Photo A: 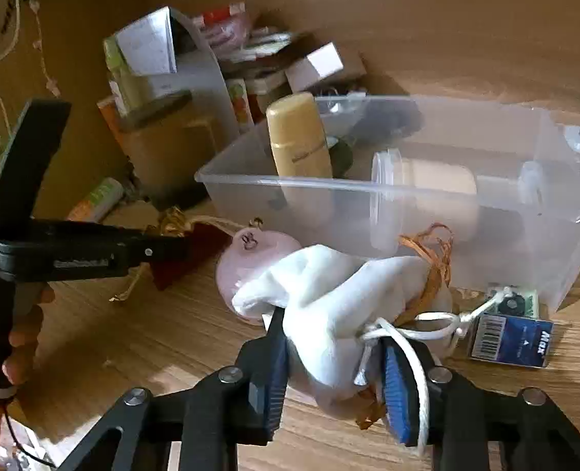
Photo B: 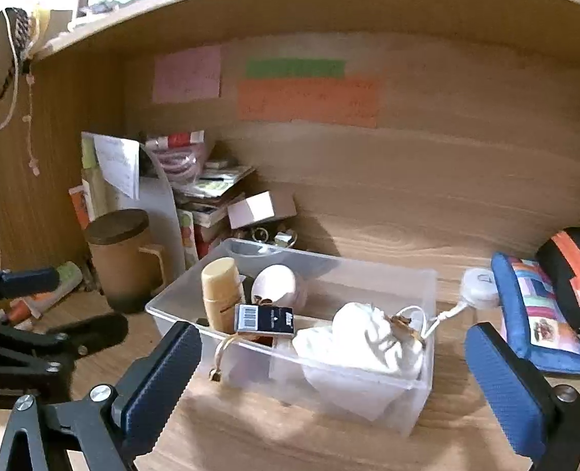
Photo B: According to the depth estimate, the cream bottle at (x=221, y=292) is 0.28 m from the camera.
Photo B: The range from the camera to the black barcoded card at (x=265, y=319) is 0.25 m.
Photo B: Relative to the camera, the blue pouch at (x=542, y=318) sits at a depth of 0.24 m.
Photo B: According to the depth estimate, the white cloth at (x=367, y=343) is 0.21 m from the camera.
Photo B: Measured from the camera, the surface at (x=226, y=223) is 0.45 m away.
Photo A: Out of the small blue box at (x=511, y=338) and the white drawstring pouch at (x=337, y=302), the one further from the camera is the small blue box.
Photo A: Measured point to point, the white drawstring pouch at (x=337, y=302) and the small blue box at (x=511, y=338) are 0.11 m apart.
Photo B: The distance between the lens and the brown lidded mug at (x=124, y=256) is 0.34 m.
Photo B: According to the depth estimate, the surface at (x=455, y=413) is 0.23 m from the camera.
